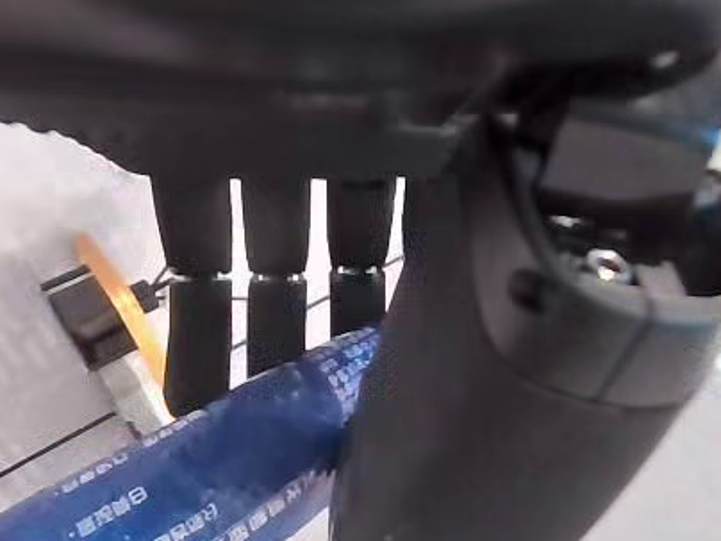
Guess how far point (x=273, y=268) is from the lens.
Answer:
Roughly 0.146 m
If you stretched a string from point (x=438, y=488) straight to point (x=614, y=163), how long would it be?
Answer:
Roughly 0.042 m
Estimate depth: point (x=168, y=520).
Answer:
Roughly 0.091 m
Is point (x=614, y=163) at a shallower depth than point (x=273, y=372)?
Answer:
Yes
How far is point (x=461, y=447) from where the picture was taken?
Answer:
Roughly 0.062 m
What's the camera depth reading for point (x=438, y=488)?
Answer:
Roughly 0.066 m
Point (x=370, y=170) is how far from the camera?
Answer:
Roughly 0.061 m
